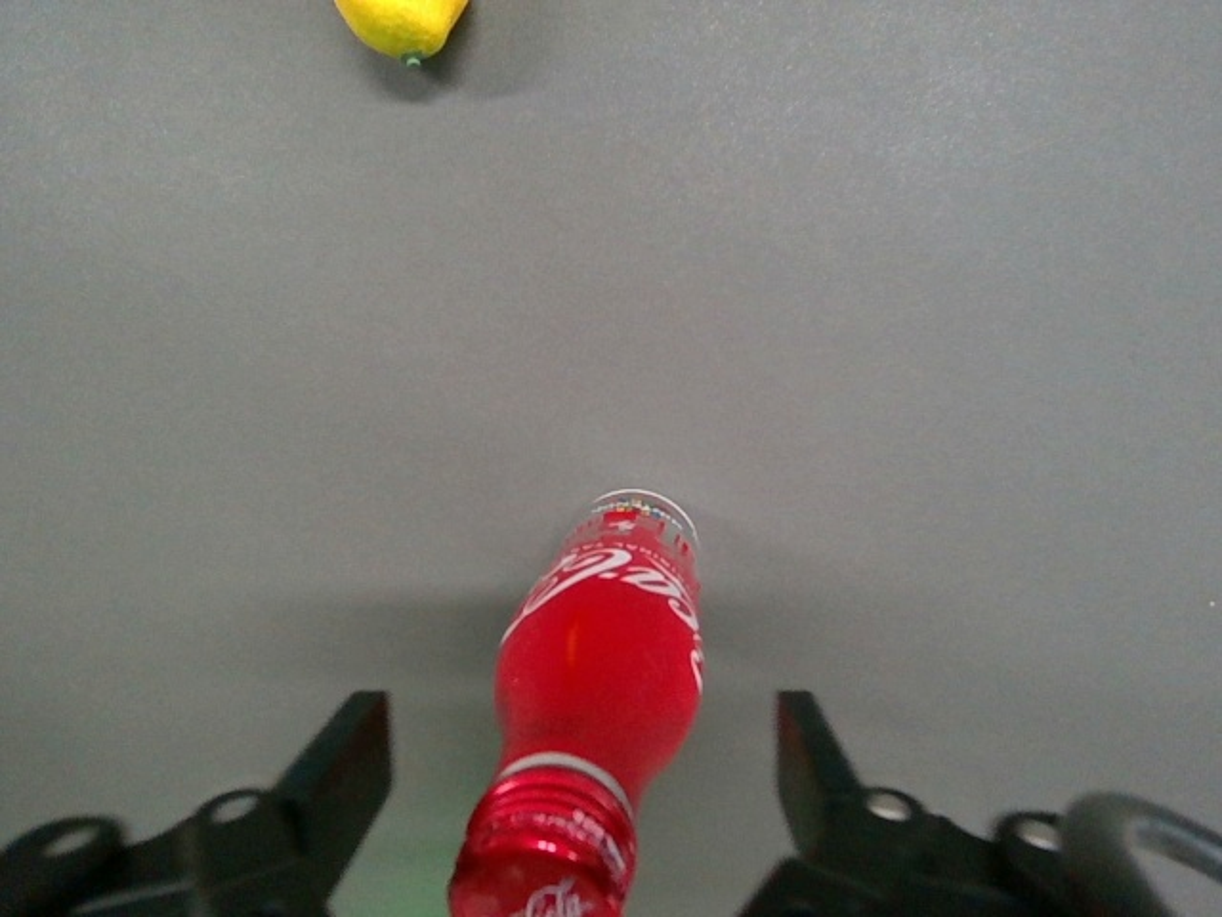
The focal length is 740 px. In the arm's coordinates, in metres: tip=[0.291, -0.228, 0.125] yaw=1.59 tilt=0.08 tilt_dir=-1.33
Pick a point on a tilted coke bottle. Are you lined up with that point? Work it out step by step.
Tilted coke bottle: at (596, 717)
Spot straight below the gripper: (573, 712)
Gap right in the picture: about 0.006 m
Gap up in the picture: about 0.006 m
Picture right, in the arm's axes = (cos(yaw), sin(yaw)) = (cos(1.59), sin(1.59)) = (-0.019, 1.000)
Picture up, in the arm's axes = (-sin(yaw), cos(yaw)) = (-1.000, -0.019)
Move = gap right * picture right + gap up * picture up = 0.006 * (-0.019, 1.000) + 0.006 * (-1.000, -0.019) = (-0.006, 0.006) m
Goal = tip + move = (0.291, -0.228) + (-0.006, 0.006) = (0.285, -0.222) m
Length of the move = sqrt((-0.006)^2 + 0.006^2) = 0.008 m
Lined up (within 0.02 m)? 0.008 < 0.02, so yes
